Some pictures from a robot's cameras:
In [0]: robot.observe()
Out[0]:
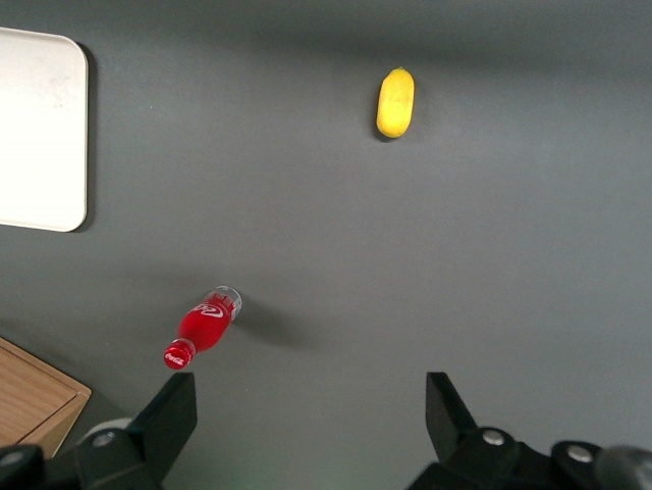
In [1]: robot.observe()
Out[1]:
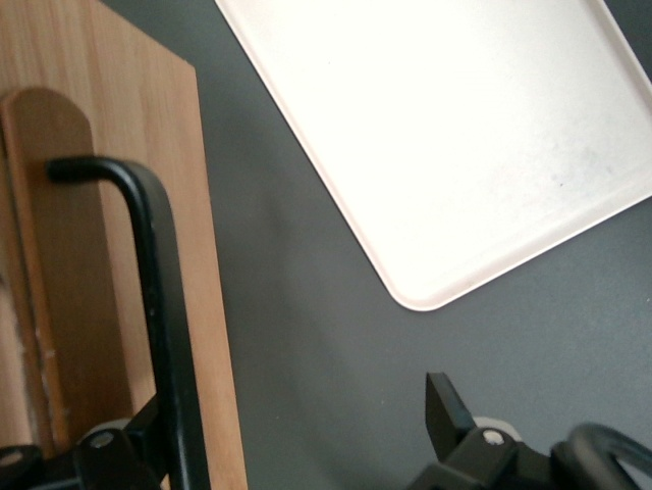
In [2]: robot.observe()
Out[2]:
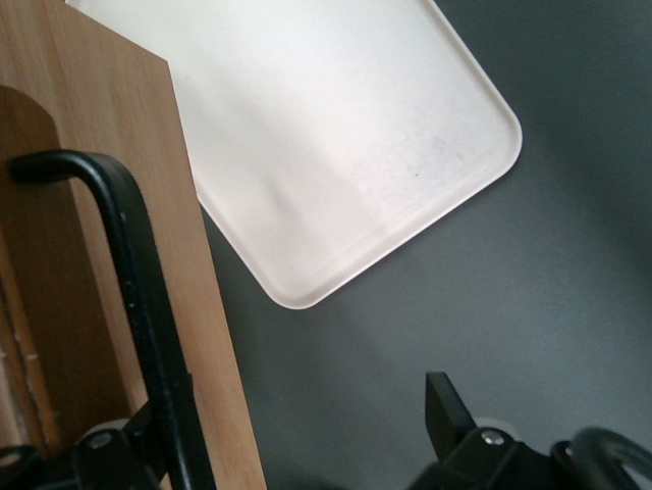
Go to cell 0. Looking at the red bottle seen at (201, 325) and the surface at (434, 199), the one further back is the surface at (434, 199).
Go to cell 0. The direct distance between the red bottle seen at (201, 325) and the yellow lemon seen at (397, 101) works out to 0.37 metres.
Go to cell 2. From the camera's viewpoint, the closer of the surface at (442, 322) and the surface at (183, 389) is the surface at (183, 389).
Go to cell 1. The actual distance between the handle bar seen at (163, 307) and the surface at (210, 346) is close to 0.12 metres.
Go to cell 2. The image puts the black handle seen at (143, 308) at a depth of 0.10 metres.
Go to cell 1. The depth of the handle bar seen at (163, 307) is 0.11 metres.
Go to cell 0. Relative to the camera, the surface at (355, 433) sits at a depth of 0.64 metres.
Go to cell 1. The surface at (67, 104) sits 0.13 metres from the camera.
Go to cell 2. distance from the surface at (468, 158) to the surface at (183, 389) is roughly 0.30 metres
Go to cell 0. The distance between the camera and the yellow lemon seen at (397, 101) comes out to 0.51 metres.
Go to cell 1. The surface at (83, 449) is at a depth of 0.09 metres.
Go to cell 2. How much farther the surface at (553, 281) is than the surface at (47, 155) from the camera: 0.23 metres.
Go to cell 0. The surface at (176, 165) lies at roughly 0.57 metres from the camera.
